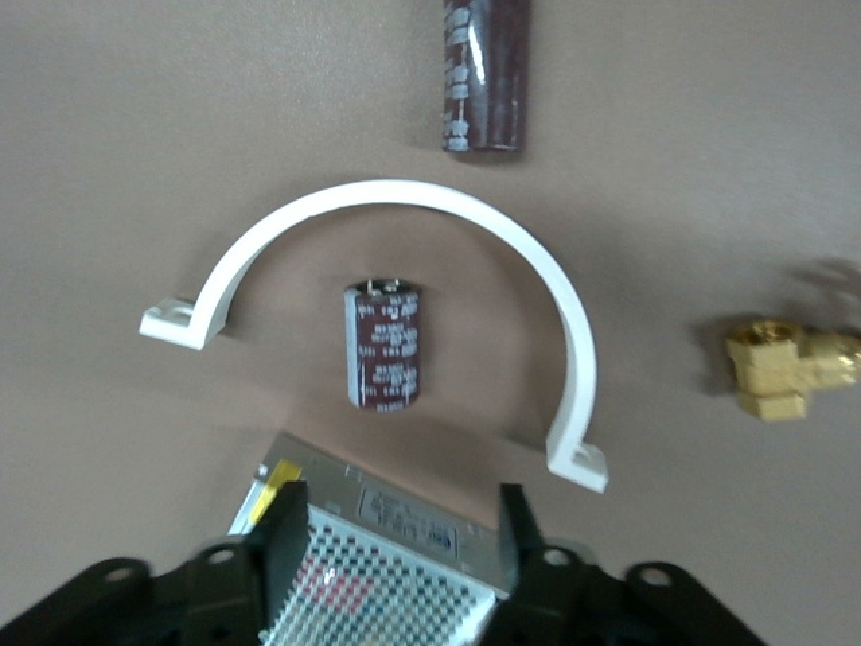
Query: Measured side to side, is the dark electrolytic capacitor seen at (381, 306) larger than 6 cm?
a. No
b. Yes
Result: a.
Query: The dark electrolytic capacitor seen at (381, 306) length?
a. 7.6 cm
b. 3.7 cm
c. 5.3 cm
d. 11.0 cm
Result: c.
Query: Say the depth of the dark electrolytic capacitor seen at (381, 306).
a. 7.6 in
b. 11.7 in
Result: a.
